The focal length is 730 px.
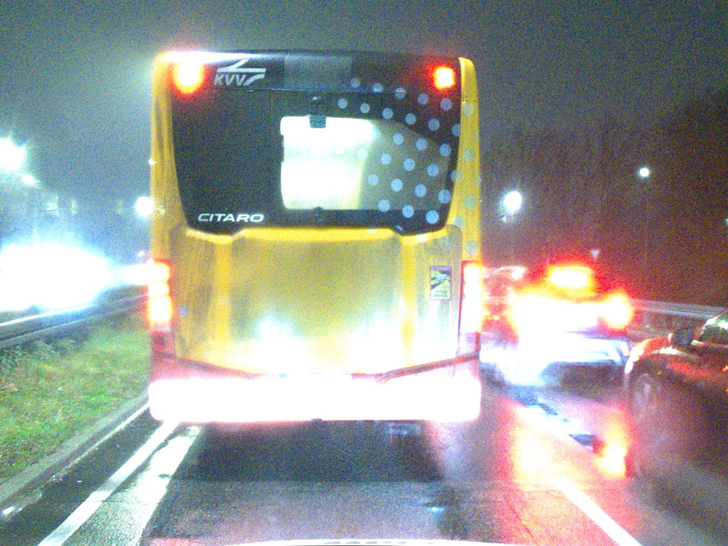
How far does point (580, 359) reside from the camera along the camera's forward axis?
10152 mm

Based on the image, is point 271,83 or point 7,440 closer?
point 271,83

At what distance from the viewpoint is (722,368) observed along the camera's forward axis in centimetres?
550

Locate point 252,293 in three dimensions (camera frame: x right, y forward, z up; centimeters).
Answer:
(-81, 531, -14)

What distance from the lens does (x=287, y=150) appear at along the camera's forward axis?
17.5 ft

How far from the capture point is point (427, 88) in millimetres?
5343

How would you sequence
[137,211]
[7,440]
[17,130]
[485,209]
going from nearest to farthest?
[137,211], [485,209], [7,440], [17,130]

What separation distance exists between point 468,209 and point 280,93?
160cm

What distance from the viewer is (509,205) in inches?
208

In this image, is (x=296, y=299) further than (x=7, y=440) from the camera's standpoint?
No

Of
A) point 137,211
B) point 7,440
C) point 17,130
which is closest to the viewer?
point 137,211

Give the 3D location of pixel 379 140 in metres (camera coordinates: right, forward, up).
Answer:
(0.11, 5.36, 0.92)

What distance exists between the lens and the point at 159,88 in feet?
17.3

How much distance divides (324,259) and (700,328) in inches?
121

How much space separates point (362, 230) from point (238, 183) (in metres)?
0.96

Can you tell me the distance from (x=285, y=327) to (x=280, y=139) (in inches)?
51.3

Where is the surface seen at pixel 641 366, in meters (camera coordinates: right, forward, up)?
(2.63, 7.07, -0.84)

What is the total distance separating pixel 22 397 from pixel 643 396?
618 centimetres

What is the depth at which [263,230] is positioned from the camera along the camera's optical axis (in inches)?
210

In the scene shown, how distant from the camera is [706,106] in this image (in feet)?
118

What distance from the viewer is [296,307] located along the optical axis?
17.5ft

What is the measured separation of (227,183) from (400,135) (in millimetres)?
1298

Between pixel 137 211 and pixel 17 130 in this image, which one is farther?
pixel 17 130
